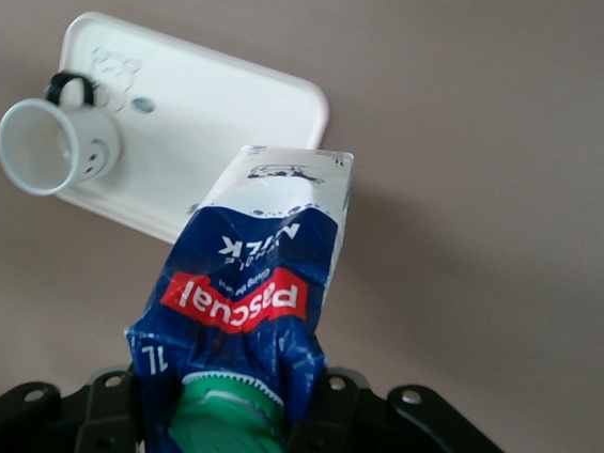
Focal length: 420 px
Is the pixel column number of the cup higher than that of the image's centre column? Answer: no
If a person described the green cap at pixel (225, 416) as being to the left of the cup here, did they get it right? Answer: no
In a top-to-bottom list of what's in the photo, would the green cap at pixel (225, 416) be placed after the cup? Answer: yes
